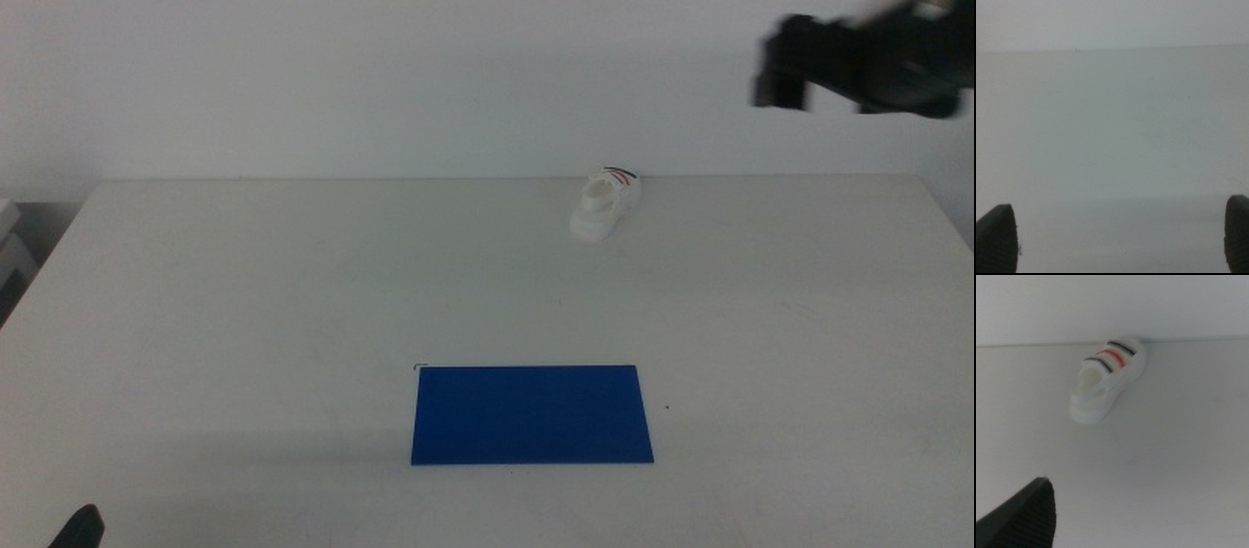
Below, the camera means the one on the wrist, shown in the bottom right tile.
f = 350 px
Q: What does the shoe located at x=1107, y=379 measure lengthwise? Tell me briefly.
A: About 12.8 centimetres.
Q: Wider than 2.7 centimetres? I mean the shoe located at x=1107, y=379. Reply YES or NO.
A: YES
